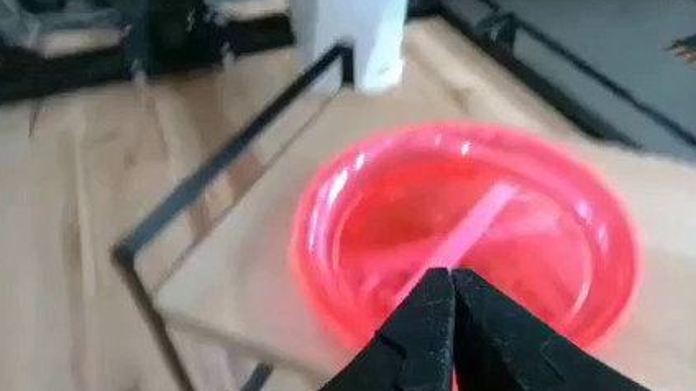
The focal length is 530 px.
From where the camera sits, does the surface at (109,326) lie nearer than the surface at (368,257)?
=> No.
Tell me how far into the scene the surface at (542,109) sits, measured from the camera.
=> ~0.598 m.
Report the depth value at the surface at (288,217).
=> ~0.278 m.
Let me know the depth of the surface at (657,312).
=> ~0.215 m.
